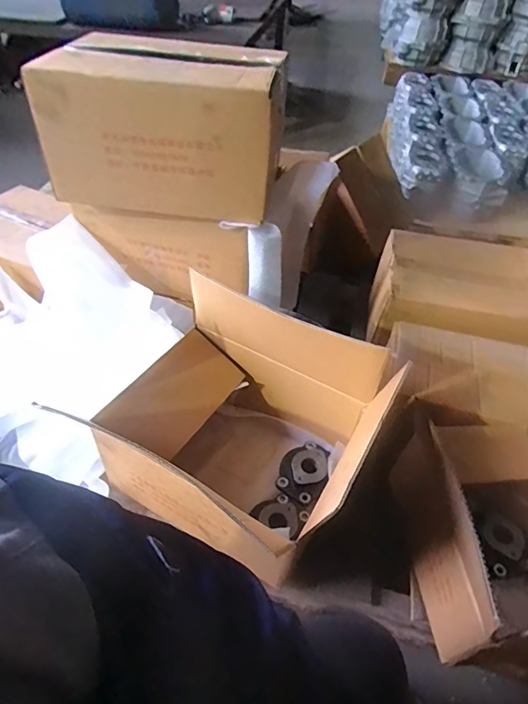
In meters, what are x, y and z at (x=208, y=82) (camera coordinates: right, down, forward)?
(-0.084, -0.405, 0.693)

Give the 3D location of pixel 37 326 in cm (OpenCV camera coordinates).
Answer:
(-52.7, -5.7, 102.1)

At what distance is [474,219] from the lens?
1609 mm

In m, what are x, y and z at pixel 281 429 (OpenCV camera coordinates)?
(0.036, 0.163, 0.923)

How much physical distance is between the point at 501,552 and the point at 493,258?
2.218 feet

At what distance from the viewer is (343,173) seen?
150.0 centimetres

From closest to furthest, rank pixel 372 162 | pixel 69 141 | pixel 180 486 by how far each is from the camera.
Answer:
1. pixel 180 486
2. pixel 69 141
3. pixel 372 162

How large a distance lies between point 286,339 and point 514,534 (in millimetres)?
522

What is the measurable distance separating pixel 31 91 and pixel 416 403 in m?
0.802

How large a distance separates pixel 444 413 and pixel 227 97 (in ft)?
2.064

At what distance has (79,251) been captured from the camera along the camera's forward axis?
0.967 meters

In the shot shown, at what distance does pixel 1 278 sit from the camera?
998 mm

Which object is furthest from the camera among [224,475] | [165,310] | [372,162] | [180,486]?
[372,162]

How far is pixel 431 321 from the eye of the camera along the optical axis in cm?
98.0

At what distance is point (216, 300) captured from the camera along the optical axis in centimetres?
80.9

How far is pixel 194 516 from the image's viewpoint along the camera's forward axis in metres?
0.669

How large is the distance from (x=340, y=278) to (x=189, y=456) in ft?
2.799

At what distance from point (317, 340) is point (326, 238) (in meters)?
0.736

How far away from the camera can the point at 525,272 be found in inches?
41.84

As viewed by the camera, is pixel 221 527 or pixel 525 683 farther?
pixel 525 683

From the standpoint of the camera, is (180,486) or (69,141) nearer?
(180,486)

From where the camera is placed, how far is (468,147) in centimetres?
173.3

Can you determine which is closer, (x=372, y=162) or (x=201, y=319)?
(x=201, y=319)
